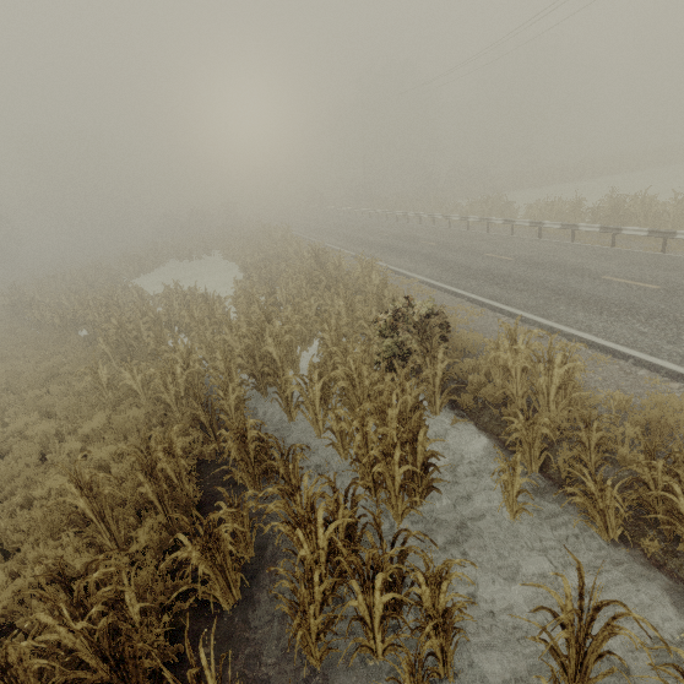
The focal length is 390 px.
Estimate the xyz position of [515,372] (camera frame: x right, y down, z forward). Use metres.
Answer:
(3.28, 0.56, 7.38)

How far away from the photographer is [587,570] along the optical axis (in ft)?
16.5

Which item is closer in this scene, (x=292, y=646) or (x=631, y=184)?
(x=292, y=646)

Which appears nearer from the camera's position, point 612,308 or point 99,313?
point 612,308

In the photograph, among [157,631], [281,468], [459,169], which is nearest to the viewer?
[157,631]

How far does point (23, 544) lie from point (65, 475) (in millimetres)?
1734

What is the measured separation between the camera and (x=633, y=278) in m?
12.2

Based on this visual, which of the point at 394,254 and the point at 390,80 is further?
the point at 390,80

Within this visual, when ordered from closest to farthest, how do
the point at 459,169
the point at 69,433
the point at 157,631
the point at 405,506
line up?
the point at 157,631 < the point at 405,506 < the point at 69,433 < the point at 459,169

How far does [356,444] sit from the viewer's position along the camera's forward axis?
5.87 metres

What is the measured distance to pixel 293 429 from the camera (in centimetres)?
884

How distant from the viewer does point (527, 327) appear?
10864 mm

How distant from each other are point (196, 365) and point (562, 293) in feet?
35.6

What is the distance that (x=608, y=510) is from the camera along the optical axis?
4915 mm

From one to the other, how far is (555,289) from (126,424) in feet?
42.0

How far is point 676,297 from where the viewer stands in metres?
10.5

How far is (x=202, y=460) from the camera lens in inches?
326

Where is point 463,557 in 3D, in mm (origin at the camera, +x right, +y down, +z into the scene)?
(1703, 2995, 5450)

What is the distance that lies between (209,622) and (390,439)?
132 inches

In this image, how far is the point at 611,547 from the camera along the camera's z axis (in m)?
5.20
